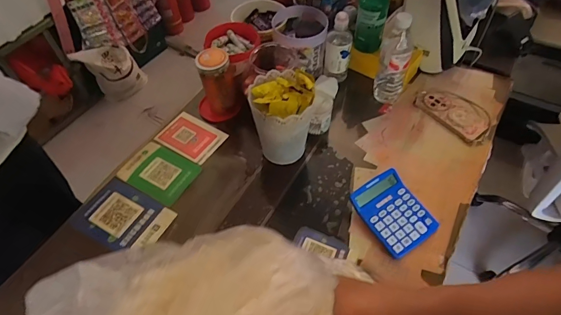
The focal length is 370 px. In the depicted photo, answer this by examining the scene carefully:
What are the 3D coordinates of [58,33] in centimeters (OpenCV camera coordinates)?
(-106.1, -59.4, 178.3)

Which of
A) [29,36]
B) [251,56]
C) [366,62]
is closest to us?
[251,56]

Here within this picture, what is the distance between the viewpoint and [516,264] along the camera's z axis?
1.30 metres

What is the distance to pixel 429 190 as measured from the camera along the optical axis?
0.78 m

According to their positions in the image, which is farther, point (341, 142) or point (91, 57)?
point (91, 57)

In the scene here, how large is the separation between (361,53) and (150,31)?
1.69 metres

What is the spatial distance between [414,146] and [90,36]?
1727 mm

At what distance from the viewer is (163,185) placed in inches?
31.93

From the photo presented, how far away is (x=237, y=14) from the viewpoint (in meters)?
1.10

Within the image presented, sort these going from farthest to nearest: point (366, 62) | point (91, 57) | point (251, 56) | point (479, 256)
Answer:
point (91, 57) → point (479, 256) → point (366, 62) → point (251, 56)

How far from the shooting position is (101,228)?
75.4 centimetres

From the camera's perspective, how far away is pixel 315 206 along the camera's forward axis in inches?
29.88

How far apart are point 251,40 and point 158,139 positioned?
340 mm

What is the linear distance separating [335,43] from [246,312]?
83.2 centimetres

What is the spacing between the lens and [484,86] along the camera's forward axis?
0.95 m

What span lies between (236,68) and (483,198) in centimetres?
116.5

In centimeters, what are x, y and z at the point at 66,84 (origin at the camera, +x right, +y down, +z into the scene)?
(-99.0, -33.9, 172.7)

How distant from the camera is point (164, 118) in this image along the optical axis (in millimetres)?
2009

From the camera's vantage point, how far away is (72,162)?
5.896ft

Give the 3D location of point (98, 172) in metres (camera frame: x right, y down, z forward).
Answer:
(-0.842, 0.071, 1.730)

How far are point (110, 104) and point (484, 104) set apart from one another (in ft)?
6.06

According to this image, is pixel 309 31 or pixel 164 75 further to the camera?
pixel 164 75
